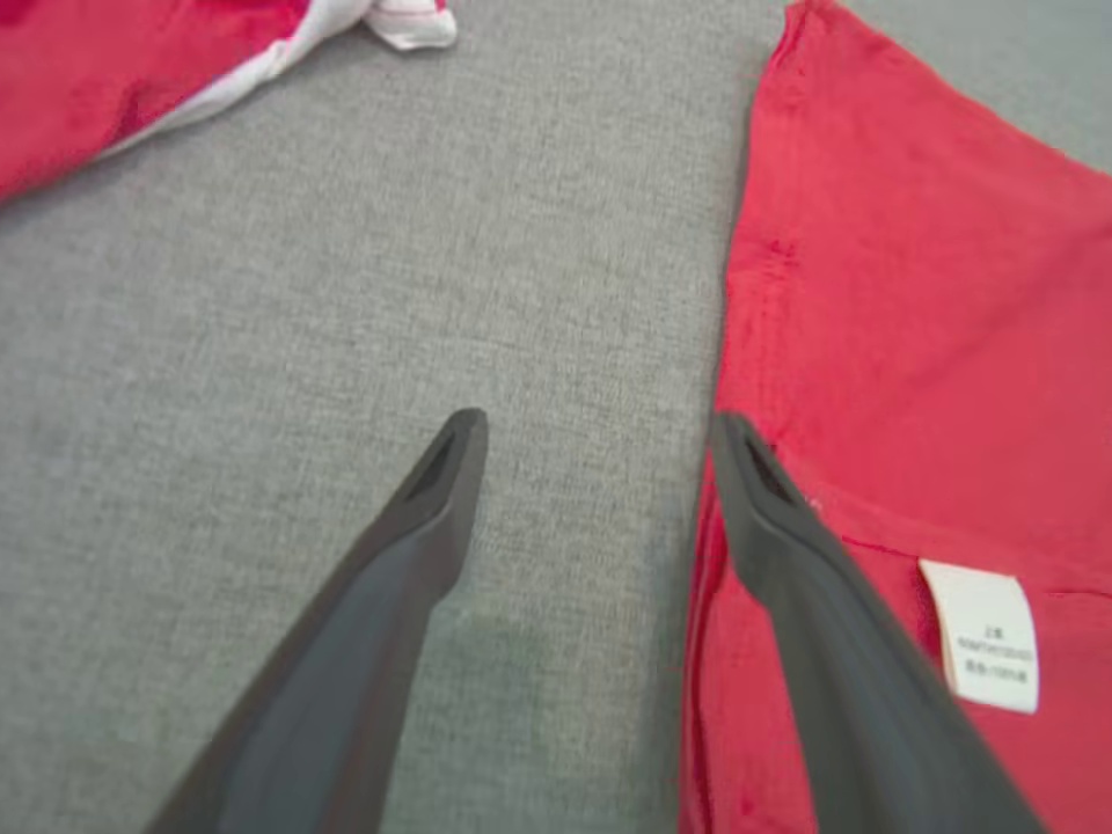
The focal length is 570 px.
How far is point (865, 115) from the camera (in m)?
0.193
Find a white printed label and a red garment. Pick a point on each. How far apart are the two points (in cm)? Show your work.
White printed label: at (981, 604), depth ≈ 13.5 cm
Red garment: at (1023, 372), depth ≈ 17.6 cm
Difference in the image plane ≈ 7.2 cm
Depth difference = 17.6 − 13.5 = 4.1 cm
Straight-line distance = √(difference in the image plane² + depth difference²) = √(7.2² + 4.1²) = 8.3 cm
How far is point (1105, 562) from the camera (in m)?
0.161
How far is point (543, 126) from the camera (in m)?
0.161
